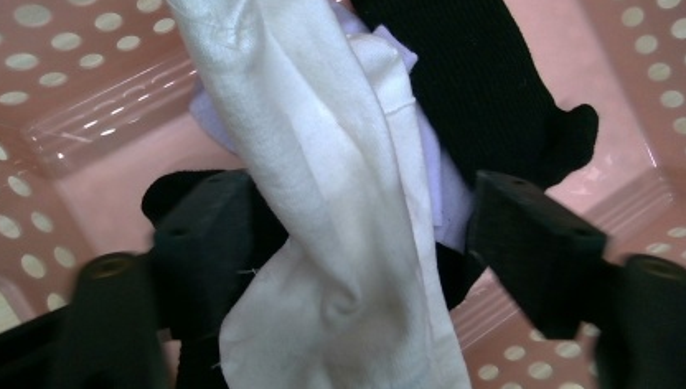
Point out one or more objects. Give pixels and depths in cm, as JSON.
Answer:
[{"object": "basket floor", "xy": [71, 96], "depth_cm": 14.4}, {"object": "black cloth", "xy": [475, 88], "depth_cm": 16.7}, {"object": "white cloth", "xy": [320, 162], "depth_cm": 9.7}]

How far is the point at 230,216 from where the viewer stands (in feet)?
0.279

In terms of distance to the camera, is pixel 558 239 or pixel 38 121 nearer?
pixel 558 239

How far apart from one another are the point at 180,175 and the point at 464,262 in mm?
128

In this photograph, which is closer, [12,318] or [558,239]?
[558,239]

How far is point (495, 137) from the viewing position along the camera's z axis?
167 mm

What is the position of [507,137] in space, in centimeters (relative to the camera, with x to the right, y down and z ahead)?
(7.7, -2.7, 16.9)

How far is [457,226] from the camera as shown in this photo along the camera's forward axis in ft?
0.547

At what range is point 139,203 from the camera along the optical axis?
0.155 meters

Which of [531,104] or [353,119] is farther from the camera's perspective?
[531,104]

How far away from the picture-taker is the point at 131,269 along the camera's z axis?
0.067 m

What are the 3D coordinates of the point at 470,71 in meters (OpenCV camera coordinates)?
(0.060, -0.058, 0.167)

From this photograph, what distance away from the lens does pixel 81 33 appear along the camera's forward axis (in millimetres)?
119

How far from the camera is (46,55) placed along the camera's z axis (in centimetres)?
11.9

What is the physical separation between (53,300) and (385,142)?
4.73 inches

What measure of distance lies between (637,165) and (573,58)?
7.0cm

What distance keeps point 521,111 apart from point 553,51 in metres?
0.047

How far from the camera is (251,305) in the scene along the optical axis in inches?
4.67
